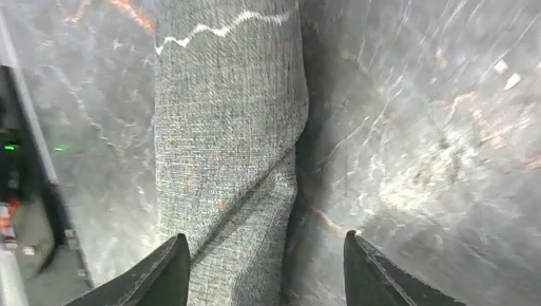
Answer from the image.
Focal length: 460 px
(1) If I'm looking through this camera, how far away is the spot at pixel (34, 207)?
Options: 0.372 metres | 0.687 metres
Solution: 0.372 metres
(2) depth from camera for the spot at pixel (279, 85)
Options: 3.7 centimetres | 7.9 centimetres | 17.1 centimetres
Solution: 17.1 centimetres
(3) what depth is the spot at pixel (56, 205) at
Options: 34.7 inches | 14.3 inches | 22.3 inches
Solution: 14.3 inches
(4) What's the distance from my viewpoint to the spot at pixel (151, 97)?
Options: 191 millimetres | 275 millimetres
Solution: 275 millimetres
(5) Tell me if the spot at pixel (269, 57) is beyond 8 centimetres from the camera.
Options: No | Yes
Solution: Yes
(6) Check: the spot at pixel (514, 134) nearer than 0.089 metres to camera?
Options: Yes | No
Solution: No
